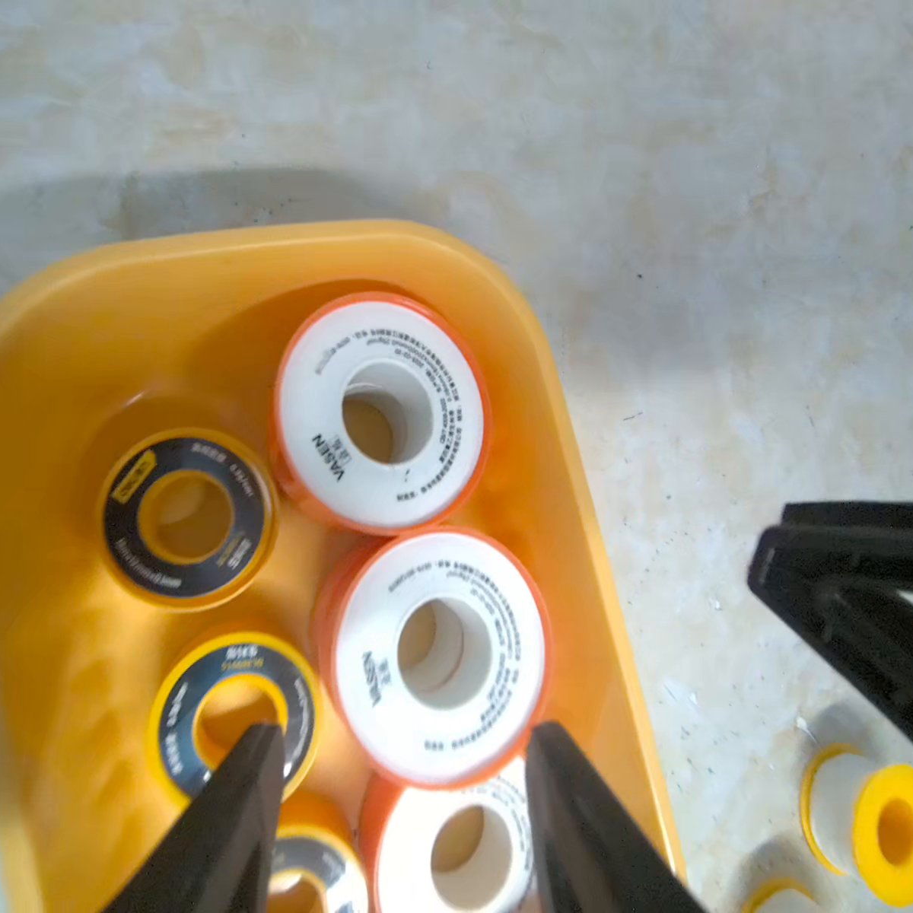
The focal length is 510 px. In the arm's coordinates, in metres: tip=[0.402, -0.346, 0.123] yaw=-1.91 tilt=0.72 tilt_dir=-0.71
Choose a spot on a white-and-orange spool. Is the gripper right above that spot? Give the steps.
White-and-orange spool: at (870, 806)
Going straight down, the gripper lands at: (356, 683)
Error right in the picture ≈ 0.250 m
Error up in the picture ≈ -0.072 m
Picture right, in the arm's axes = (cos(yaw), sin(yaw)) = (cos(-1.91), sin(-1.91)) = (-0.333, -0.943)
Picture up, in the arm's axes = (-sin(yaw), cos(yaw)) = (0.943, -0.333)
Move = error right · picture right + error up · picture up = 0.250 · (-0.333, -0.943) + (-0.072) · (0.943, -0.333) = (-0.151, -0.212) m
Goal = tip + move = (0.402, -0.346) + (-0.151, -0.212) = (0.251, -0.558) m
Distance to move = √((-0.151)² + (-0.212)²) = 0.260 m
Lined up (within 0.02 m)? 0.260 ≥ 0.02, so no
